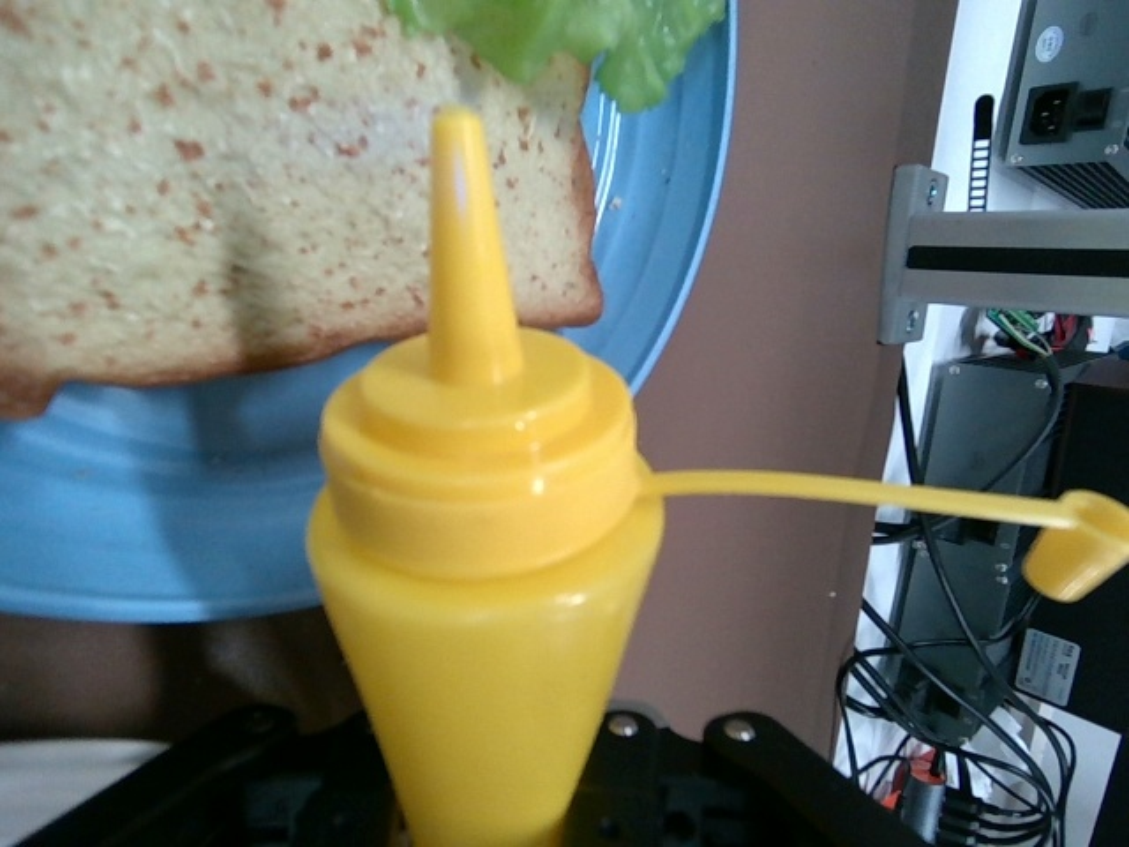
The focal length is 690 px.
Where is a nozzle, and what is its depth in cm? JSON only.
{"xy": [471, 247], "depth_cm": 6.9}
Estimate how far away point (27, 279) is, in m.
0.09
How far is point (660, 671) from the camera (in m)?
0.25
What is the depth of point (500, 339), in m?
0.07
